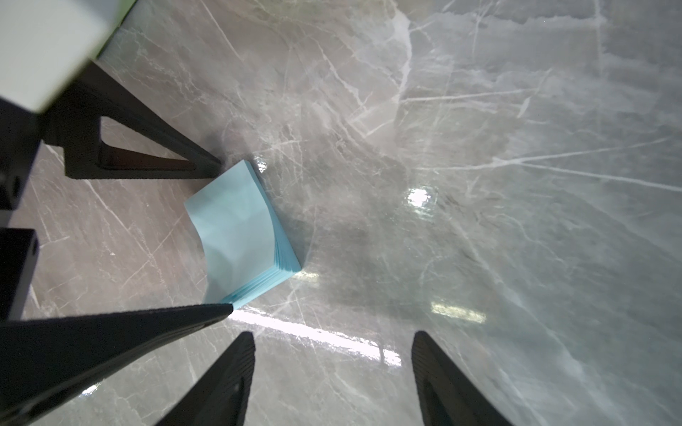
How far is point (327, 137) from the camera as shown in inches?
6.01

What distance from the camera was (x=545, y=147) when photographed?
5.07 inches

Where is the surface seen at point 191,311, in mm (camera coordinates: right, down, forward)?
(-62, 42, 105)

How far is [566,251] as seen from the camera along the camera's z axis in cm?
12.6

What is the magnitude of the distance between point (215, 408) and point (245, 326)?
10.1cm

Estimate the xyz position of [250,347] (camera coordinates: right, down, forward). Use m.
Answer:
(-0.032, 0.050, 0.091)

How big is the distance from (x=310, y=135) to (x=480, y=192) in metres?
0.11

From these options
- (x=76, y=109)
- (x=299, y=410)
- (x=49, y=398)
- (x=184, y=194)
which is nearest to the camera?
(x=49, y=398)

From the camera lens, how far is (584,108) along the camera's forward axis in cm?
12.6

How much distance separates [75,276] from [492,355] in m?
0.30

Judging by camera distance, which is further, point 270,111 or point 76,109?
point 270,111

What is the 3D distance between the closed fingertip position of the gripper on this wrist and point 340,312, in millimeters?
54

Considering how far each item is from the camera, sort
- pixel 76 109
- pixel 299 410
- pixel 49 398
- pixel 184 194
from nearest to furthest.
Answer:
pixel 49 398, pixel 76 109, pixel 299 410, pixel 184 194

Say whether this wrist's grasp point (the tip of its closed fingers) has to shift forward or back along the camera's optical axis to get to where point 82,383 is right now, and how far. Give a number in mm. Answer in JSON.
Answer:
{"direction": "back", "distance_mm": 23}

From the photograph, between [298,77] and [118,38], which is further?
[118,38]

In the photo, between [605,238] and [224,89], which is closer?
[605,238]

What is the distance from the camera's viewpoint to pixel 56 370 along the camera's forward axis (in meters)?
0.07

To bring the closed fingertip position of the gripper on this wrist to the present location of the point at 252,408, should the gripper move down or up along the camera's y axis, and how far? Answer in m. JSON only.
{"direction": "down", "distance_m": 0.074}

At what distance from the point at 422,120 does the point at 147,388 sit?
257 mm

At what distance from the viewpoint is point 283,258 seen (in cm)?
14.3

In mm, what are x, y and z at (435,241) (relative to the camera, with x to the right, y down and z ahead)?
(59, 18, 139)

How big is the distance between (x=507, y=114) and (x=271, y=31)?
6.10 inches

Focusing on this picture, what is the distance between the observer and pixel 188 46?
6.88 inches

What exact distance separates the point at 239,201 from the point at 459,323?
0.487 ft

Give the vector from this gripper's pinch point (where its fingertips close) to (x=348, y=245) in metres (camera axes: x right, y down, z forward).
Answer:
(0.008, -0.029, 0.053)

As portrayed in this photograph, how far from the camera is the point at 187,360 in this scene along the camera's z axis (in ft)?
0.55

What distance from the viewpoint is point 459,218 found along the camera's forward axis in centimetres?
13.6
